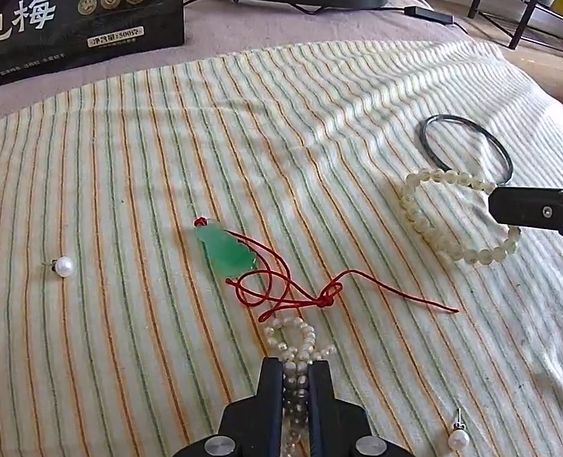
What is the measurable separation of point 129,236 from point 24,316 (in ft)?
0.197

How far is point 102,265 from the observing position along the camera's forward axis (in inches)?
6.04

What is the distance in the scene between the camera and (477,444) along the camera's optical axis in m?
0.122

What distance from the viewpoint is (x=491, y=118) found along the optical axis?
0.856 feet

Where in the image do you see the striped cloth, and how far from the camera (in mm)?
(141, 180), 186 mm

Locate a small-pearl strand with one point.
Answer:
(291, 339)

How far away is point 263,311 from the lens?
0.490 feet

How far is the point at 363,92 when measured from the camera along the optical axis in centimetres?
24.9

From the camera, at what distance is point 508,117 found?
269 millimetres

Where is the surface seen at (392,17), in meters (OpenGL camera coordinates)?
(0.124, 0.247, -0.384)

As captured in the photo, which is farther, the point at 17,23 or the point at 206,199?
the point at 17,23

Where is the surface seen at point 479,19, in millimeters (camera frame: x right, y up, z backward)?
(980, 1099, -1564)

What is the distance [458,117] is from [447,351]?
179 millimetres

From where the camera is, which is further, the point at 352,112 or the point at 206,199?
the point at 352,112

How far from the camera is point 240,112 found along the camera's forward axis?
225 millimetres

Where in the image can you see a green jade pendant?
(225, 251)

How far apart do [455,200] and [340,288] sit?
95 mm

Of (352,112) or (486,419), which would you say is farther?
(352,112)

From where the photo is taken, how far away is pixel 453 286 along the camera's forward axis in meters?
0.167

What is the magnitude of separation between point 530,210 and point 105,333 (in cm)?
19.0
